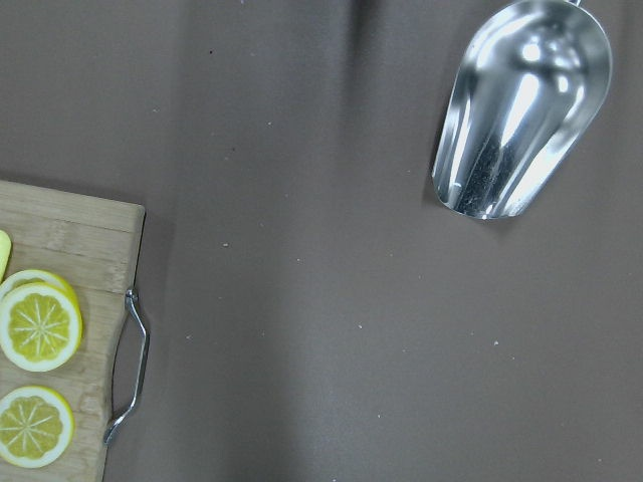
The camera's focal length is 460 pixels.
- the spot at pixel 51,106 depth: 0.345 meters
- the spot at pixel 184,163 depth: 0.346 meters
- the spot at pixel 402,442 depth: 0.353 meters
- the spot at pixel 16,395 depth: 0.329 meters
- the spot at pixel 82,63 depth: 0.344 meters
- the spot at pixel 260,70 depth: 0.345 meters
